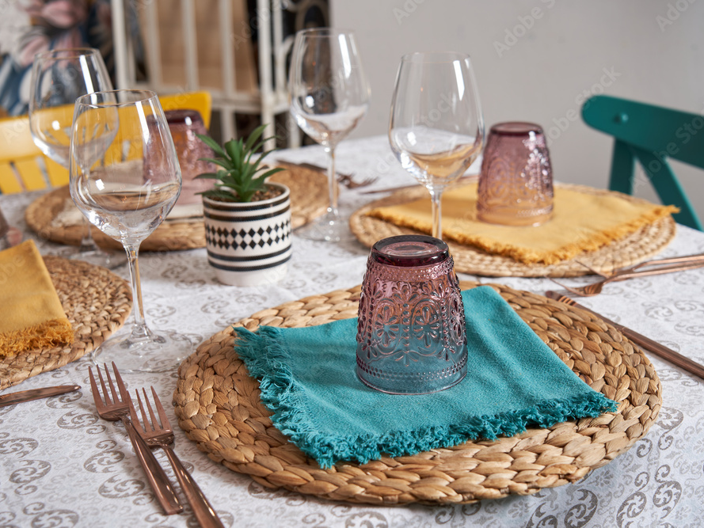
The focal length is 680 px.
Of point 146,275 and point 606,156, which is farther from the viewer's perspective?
point 606,156

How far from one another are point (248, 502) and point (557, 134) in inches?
86.7

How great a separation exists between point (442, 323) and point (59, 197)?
869mm

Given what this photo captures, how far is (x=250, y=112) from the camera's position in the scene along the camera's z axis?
257cm

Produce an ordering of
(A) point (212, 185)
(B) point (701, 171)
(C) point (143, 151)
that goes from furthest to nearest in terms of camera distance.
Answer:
(B) point (701, 171), (A) point (212, 185), (C) point (143, 151)

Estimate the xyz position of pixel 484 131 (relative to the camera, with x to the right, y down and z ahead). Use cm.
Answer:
(16, -16, 82)

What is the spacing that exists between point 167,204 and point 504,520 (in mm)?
398

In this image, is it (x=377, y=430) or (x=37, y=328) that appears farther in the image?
(x=37, y=328)

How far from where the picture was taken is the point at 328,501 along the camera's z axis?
0.47 meters

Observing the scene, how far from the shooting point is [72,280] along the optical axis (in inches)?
33.5

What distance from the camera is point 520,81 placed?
2450 millimetres

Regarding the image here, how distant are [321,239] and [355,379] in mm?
441

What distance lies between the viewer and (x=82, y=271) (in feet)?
2.88

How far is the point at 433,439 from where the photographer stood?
0.50m

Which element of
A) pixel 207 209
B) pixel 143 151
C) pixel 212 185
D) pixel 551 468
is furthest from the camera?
pixel 212 185

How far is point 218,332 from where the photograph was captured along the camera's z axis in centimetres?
70

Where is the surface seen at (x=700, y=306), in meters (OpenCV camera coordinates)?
(0.39, 0.05, 0.75)

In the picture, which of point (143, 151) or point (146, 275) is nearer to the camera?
point (143, 151)

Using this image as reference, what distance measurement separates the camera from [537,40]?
7.73 ft

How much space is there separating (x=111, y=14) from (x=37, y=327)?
92.1 inches

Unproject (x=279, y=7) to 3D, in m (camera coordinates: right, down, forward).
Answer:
(-0.27, -0.95, 2.50)

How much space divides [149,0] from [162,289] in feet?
6.64

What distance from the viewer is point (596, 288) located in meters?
0.79
